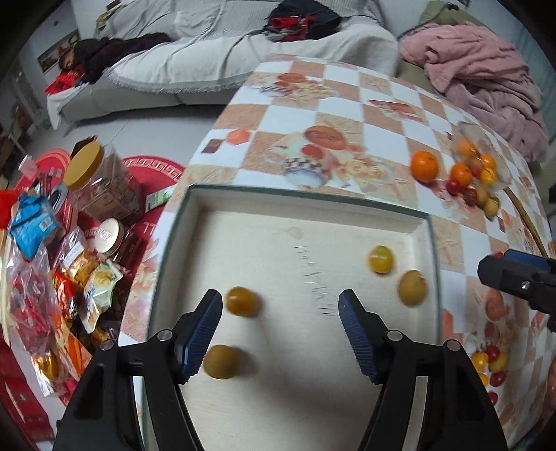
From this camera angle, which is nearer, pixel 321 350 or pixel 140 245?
pixel 321 350

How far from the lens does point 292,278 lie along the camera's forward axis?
163 millimetres

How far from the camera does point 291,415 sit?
11.8cm

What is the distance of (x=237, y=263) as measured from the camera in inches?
6.58

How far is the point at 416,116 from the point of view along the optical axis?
27.1 cm

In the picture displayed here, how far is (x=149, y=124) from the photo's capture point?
1.077m

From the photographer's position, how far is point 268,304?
0.154 metres

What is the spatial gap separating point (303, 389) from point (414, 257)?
0.148m

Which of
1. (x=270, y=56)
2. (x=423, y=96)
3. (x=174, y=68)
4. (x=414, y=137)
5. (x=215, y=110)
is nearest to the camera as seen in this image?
(x=414, y=137)

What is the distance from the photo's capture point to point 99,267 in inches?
11.35

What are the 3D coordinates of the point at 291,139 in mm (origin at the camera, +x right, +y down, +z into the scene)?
(13, -113, 229)

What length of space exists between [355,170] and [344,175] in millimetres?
17

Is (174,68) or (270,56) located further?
(174,68)

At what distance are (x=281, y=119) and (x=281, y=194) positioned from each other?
0.477 feet

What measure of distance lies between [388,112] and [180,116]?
1.261 m

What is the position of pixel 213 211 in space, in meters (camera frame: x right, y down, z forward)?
(-0.060, -0.023, 0.187)

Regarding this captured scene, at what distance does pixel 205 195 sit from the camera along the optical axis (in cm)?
17.0
